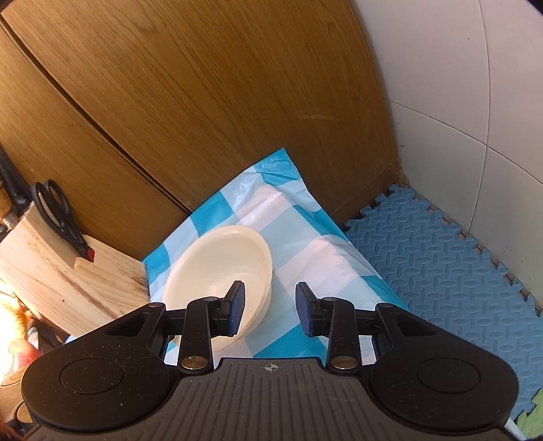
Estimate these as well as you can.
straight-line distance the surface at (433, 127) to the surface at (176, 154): 15.2 inches.
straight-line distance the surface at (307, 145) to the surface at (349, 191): 6.2 inches.
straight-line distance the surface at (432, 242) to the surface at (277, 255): 14.7 inches.
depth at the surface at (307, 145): 14.3 inches.
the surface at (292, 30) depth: 9.7 inches.
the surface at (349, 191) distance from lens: 18.7 inches.
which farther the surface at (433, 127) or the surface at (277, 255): The surface at (433, 127).
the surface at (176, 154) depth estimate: 11.3 inches.
